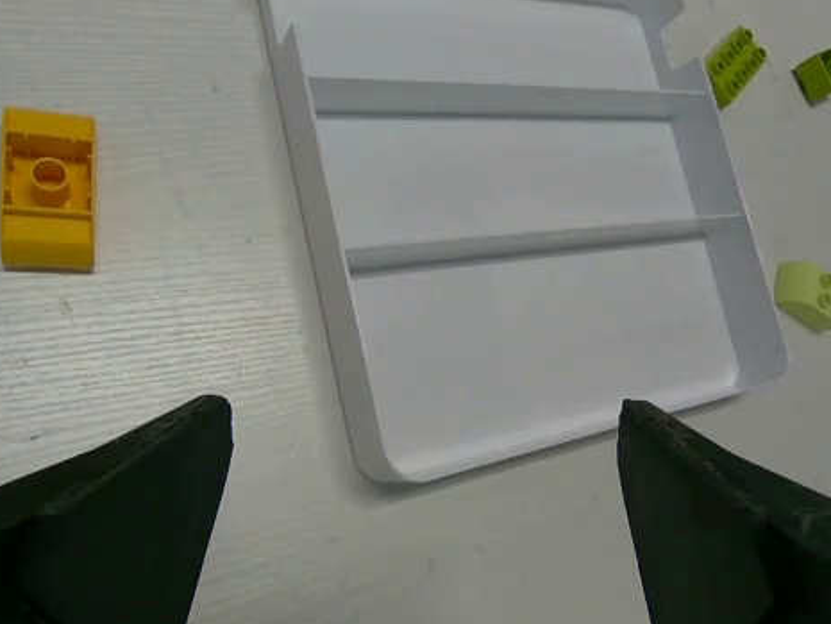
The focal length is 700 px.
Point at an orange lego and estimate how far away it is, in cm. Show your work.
Location: (49, 160)
Opposite edges: (48, 111), (48, 269)
Size in the image = 269 − 111 = 158 px
True size ≈ 6.0 cm
Depth = focal length × true size ÷ size in the image = 700 × 6.0 ÷ 158 = 26.6 cm
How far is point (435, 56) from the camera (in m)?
0.380
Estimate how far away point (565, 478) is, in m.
0.364
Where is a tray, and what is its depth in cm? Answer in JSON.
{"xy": [533, 249], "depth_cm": 38.0}
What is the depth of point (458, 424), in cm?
33.9
